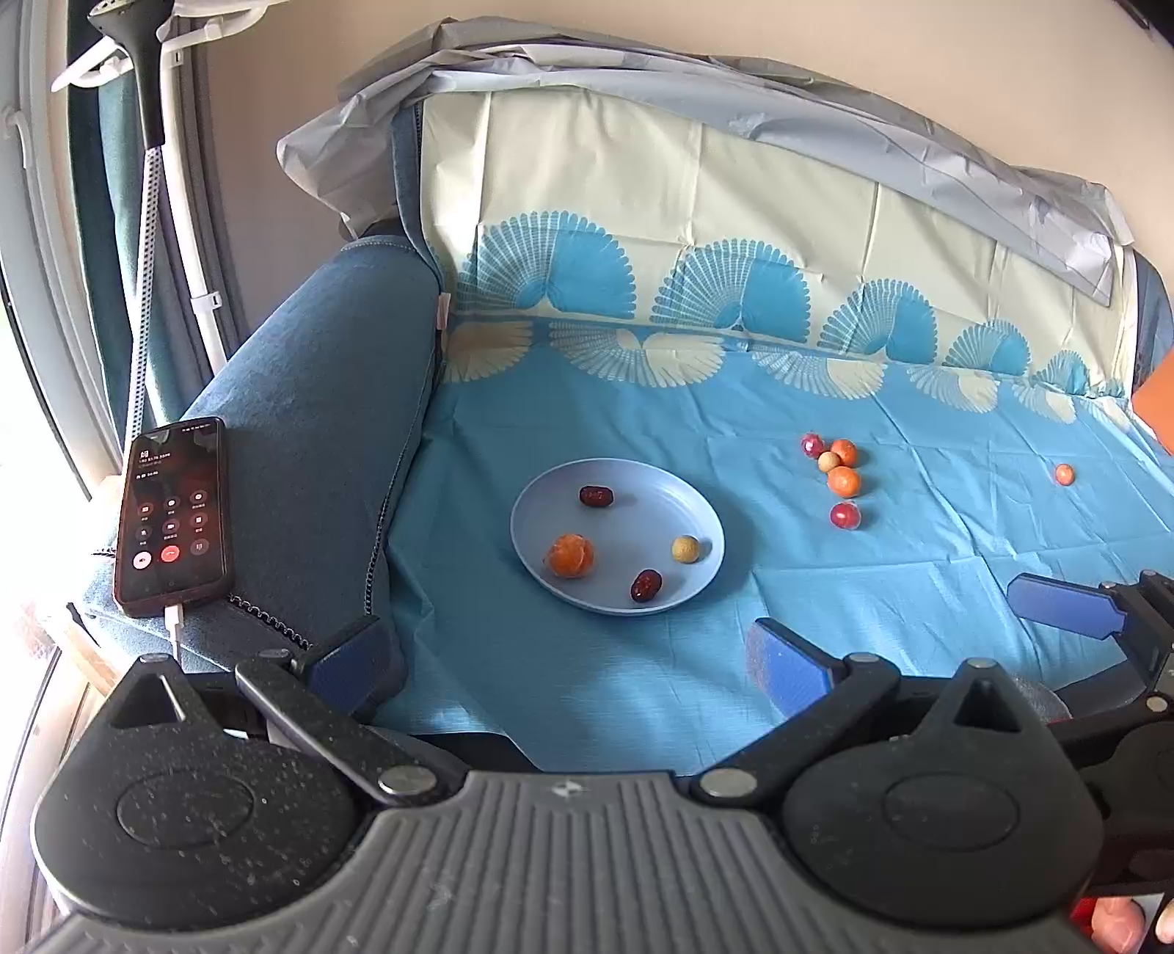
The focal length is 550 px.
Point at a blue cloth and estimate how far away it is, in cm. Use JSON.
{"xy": [963, 505], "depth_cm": 59.0}
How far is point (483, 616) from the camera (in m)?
0.44
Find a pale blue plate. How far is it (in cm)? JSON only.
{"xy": [658, 508], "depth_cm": 55.8}
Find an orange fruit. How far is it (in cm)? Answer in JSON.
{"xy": [572, 555], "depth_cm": 46.7}
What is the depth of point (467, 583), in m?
0.47
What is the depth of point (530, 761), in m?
0.34
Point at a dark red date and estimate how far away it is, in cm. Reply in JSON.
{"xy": [646, 584], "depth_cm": 46.3}
